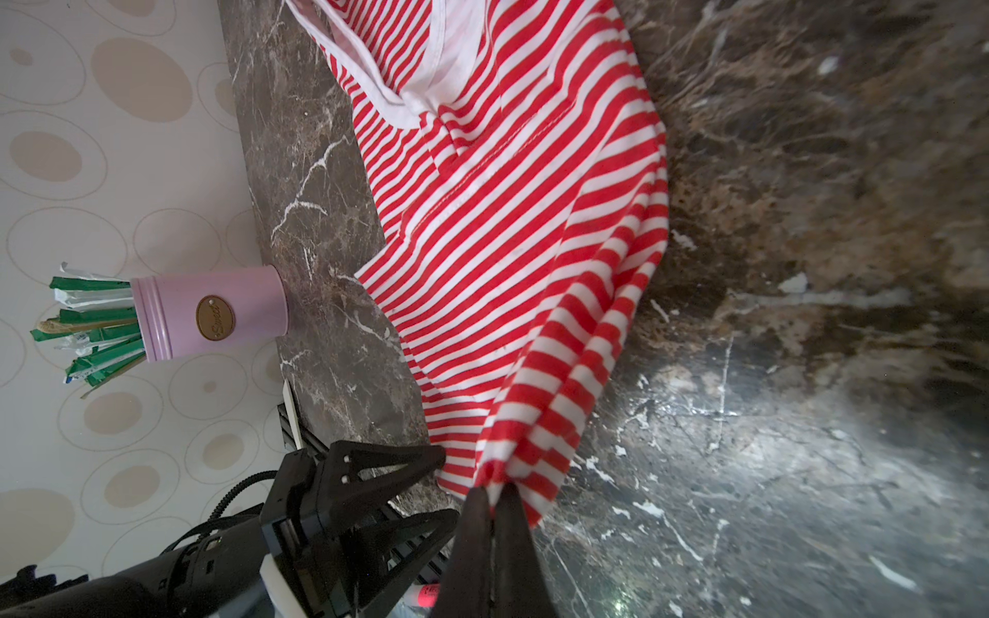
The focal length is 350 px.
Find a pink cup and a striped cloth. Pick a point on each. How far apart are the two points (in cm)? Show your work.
Pink cup: pixel (207, 312), depth ≈ 44.6 cm
Striped cloth: pixel (510, 130), depth ≈ 16.7 cm
Gap across the image ≈ 38.7 cm
Depth gap = 44.6 − 16.7 = 27.9 cm
Distance = √(gap across the image² + depth gap²) = √(38.7² + 27.9²) = 47.7 cm
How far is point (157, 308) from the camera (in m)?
0.416
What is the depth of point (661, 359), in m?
0.143
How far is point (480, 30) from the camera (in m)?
0.170
